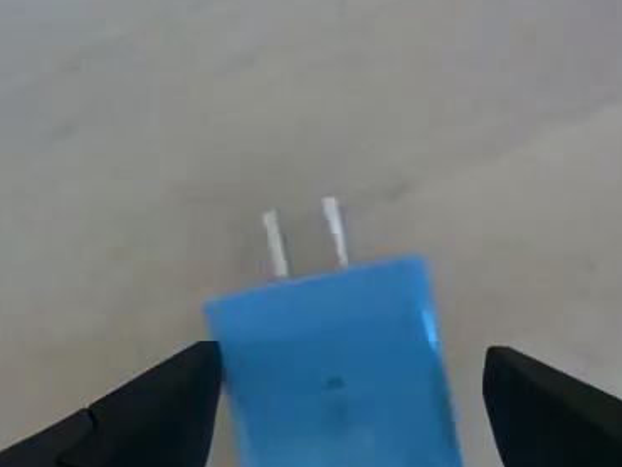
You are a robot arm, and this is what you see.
How far left or right should I steer the arm to line up with the small blue charger block?
0.3 cm left
What's the range from the camera to the small blue charger block?
10.6 cm
